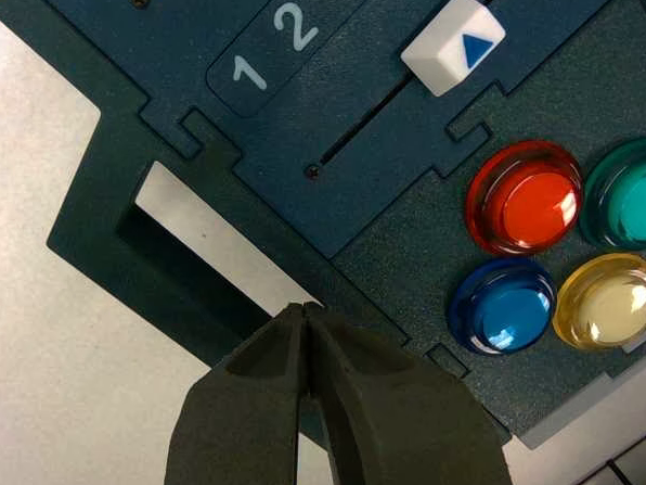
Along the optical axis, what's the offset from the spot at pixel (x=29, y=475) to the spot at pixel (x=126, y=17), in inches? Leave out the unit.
-5.9
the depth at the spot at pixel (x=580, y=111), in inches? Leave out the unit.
5.1
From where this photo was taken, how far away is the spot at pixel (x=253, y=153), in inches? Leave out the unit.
4.5
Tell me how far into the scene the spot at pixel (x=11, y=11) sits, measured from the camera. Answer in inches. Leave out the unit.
3.6
